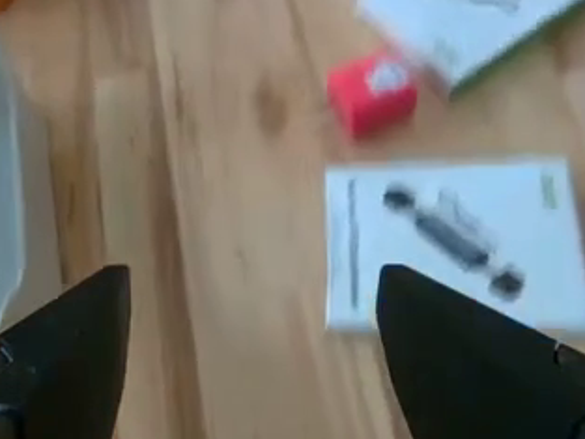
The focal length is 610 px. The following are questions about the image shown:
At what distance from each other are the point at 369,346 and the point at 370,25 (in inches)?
7.73

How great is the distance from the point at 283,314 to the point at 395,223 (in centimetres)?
7.4

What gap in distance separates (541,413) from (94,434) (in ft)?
0.183

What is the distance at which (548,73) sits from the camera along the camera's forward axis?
1.162ft

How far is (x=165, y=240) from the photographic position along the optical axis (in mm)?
341

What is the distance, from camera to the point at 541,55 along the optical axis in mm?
359

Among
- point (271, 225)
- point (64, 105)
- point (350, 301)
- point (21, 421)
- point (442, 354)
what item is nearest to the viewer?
point (21, 421)

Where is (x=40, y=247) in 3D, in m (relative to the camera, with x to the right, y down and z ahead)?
(-0.135, 0.015, 0.309)

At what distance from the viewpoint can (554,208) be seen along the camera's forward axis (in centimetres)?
31.1

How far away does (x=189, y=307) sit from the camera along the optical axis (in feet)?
1.067

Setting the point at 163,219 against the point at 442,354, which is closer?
the point at 442,354

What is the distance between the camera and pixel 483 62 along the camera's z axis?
1.123 ft

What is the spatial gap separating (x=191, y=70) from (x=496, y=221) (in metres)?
0.203

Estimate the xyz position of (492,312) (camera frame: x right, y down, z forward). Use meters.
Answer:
(0.028, 0.013, 0.090)

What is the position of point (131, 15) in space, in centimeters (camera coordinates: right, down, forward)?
(-11.2, -14.2, 40.4)

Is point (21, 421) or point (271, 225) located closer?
point (21, 421)

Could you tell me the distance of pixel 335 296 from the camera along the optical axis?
30.4cm

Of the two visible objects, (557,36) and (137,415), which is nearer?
(137,415)

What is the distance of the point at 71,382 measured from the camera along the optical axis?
7.2 centimetres

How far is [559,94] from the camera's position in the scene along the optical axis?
1.146 ft

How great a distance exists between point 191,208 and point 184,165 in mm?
29

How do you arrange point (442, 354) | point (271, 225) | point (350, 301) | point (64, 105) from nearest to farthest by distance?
point (442, 354) < point (350, 301) < point (271, 225) < point (64, 105)

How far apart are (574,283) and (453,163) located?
85 mm
